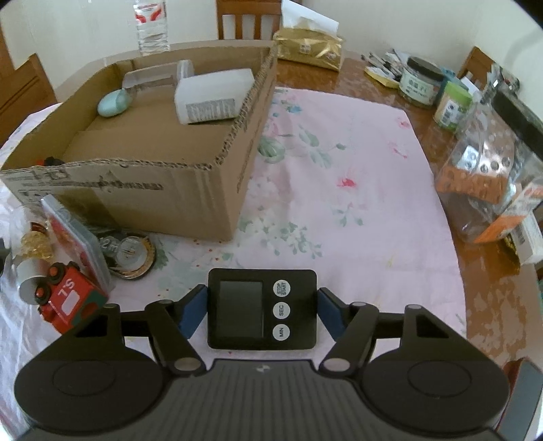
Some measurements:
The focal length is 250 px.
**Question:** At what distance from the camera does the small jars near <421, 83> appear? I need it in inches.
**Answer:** About 11.9 in

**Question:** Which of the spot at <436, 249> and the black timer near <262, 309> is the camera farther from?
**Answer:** The spot at <436, 249>

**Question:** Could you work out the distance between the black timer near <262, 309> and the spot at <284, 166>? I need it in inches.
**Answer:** About 5.9 in

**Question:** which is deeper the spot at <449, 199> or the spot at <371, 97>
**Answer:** The spot at <371, 97>

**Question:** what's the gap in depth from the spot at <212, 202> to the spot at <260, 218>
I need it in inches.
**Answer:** About 2.4 in

